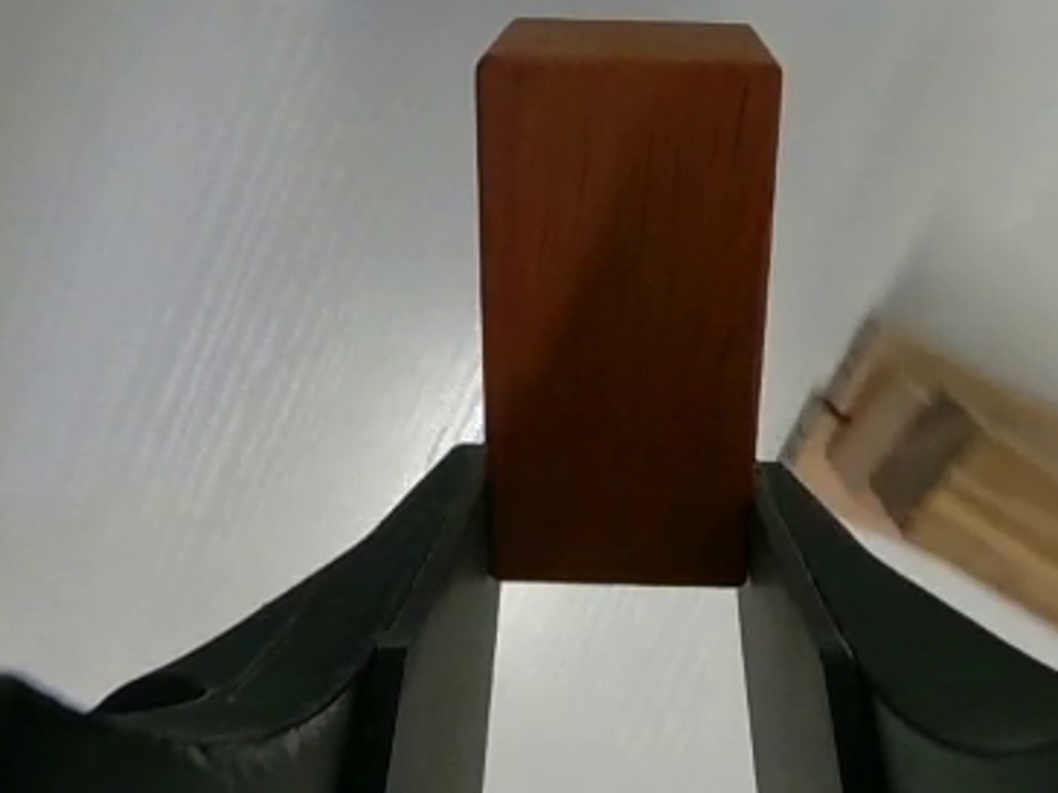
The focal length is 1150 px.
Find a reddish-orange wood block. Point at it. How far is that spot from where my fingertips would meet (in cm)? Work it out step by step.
Where the fingertips would meet: at (612, 488), depth ≈ 14.9 cm
Reddish-orange wood block: at (629, 135), depth ≈ 10.9 cm
Forward = object depth - fingertip depth = 10.9 - 14.9 = -4.0 cm
Right of the fingertips ≈ 0.2 cm
Down from the fingertips ≈ -3.9 cm
Total distance = √(forward² + right² + down²) = √((-4.0)² + 0.2² + (-3.9)²) = 5.6 cm
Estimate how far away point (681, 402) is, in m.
0.119
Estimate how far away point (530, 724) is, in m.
0.328
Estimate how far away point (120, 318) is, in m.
0.294
